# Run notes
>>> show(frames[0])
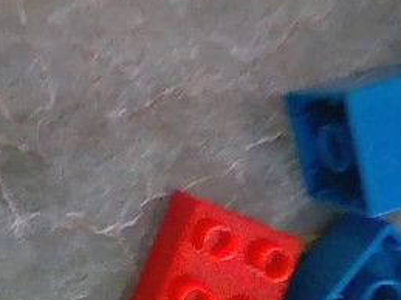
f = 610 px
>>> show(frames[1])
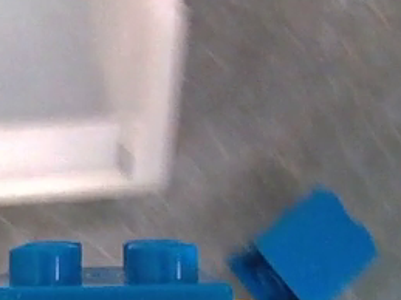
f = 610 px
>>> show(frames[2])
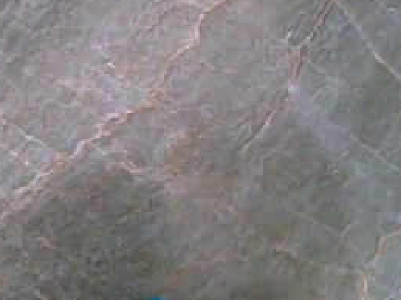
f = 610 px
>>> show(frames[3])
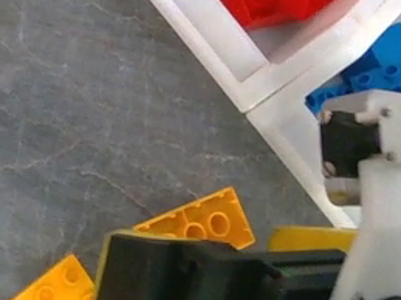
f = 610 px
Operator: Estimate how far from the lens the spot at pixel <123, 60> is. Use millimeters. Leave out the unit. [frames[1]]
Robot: 232
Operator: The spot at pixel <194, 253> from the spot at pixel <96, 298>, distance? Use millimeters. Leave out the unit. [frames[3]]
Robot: 63
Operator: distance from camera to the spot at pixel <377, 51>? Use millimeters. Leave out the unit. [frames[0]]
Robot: 191
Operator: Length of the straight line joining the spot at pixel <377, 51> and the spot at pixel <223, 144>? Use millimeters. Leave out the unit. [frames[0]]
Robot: 56
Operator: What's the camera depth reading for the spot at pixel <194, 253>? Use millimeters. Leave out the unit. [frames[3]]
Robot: 211
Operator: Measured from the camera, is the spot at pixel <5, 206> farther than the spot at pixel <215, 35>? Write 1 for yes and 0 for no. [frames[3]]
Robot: 0
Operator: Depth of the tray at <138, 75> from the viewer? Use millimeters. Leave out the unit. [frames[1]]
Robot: 212
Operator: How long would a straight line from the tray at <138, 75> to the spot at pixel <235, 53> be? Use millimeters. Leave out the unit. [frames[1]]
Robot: 94
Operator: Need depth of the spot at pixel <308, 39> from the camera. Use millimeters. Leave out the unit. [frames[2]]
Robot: 117
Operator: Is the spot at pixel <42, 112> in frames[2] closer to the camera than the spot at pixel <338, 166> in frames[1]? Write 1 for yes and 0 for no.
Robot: 1
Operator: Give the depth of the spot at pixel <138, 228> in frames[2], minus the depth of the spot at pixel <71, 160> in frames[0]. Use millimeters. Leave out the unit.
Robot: -56
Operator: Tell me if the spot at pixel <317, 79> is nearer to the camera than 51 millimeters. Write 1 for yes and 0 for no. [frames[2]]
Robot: 0
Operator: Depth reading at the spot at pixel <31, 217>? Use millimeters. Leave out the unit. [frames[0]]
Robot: 160
